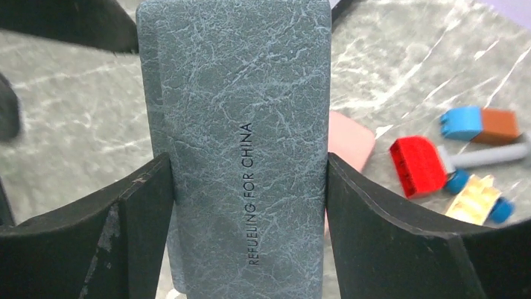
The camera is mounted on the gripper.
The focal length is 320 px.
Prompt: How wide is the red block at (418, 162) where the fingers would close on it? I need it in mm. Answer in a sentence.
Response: The real width of the red block at (418, 162) is roughly 47 mm.

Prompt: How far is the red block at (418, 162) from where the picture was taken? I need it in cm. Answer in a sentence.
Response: The distance between the lens and the red block at (418, 162) is 35.1 cm.

